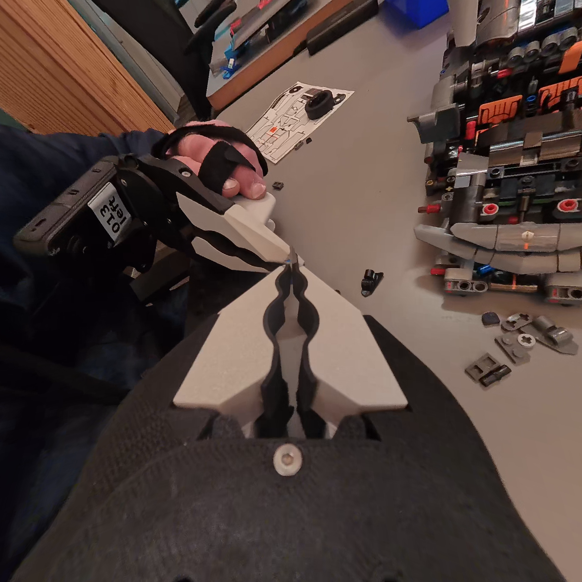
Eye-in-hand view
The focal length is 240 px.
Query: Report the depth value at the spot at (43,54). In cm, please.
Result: Looks like 40.1 centimeters.
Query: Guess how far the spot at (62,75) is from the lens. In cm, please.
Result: Close to 42.3 centimeters.
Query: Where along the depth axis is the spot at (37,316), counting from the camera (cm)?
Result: Looks like 22.9 centimeters.
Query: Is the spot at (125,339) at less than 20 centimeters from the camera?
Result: No.
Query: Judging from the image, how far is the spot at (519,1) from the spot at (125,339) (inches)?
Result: roughly 17.7 inches
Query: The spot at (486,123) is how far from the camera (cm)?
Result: It's 19.3 centimeters away.
